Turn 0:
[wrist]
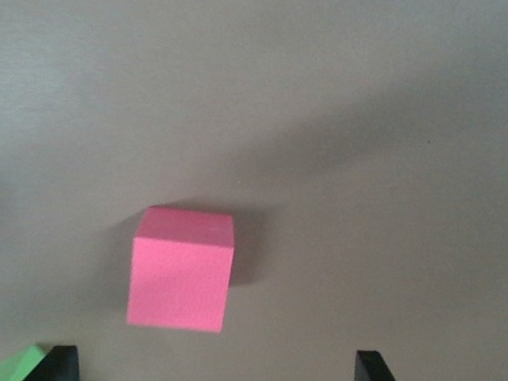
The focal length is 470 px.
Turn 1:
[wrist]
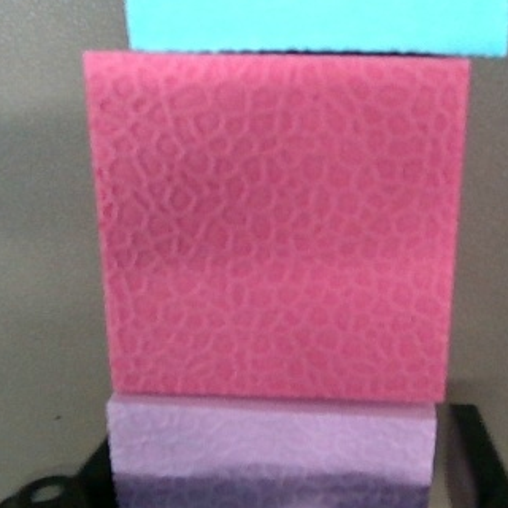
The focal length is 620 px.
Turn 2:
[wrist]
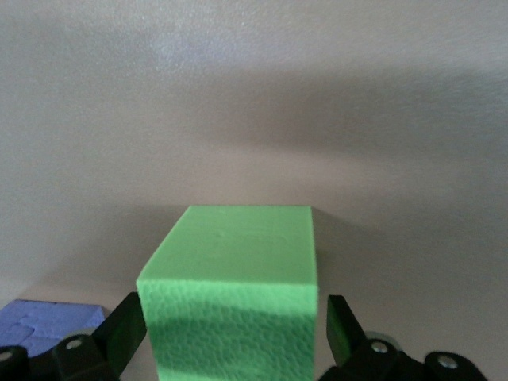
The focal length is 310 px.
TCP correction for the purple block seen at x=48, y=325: left by 11.1 cm, down by 1.5 cm
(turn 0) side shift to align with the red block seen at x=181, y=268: left by 3.0 cm
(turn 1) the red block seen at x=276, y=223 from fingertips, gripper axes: left by 0.0 cm, up by 6.6 cm, back by 6.1 cm
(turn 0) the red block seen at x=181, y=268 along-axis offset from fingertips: 12.4 cm
